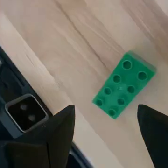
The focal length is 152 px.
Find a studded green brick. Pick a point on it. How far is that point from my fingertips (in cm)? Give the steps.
Where the fingertips would meet: pixel (105, 110), depth ~ 10.9 cm
Studded green brick: pixel (124, 85), depth ~ 14.5 cm
Forward = object depth - fingertip depth = 14.5 - 10.9 = 3.6 cm
Right of the fingertips ~ 2.1 cm
Down from the fingertips ~ -1.8 cm
Total distance = sqrt(forward**2 + right**2 + down**2) = sqrt(3.6**2 + 2.1**2 + (-1.8)**2) = 4.5 cm
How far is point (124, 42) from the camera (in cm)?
14.8
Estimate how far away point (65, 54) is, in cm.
18.1
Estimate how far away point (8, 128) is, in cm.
18.9
